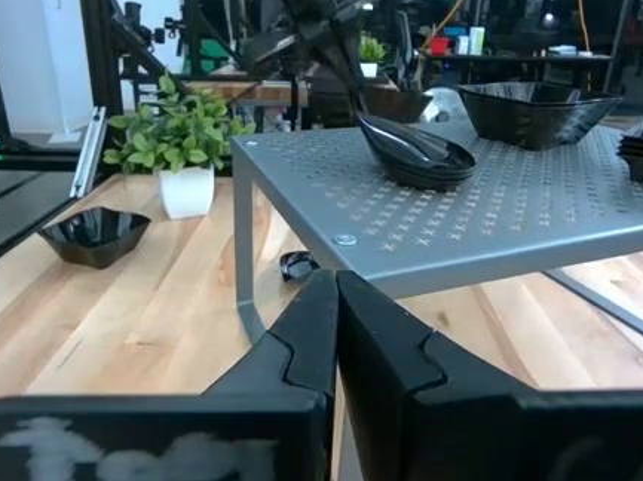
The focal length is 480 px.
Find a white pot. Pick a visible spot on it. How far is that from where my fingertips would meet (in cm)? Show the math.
Where the fingertips would meet: pixel (346, 300), depth ~ 10.9 cm
White pot: pixel (187, 186), depth ~ 58.1 cm
Ahead = object depth - fingertip depth = 58.1 - 10.9 = 47.2 cm
Right of the fingertips ~ -14.5 cm
Down from the fingertips ~ -5.6 cm
Total distance = sqrt(ahead**2 + right**2 + down**2) = sqrt(47.2**2 + (-14.5)**2 + (-5.6)**2) = 49.7 cm
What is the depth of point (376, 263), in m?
0.182
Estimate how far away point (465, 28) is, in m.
3.856
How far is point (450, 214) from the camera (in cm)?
22.6
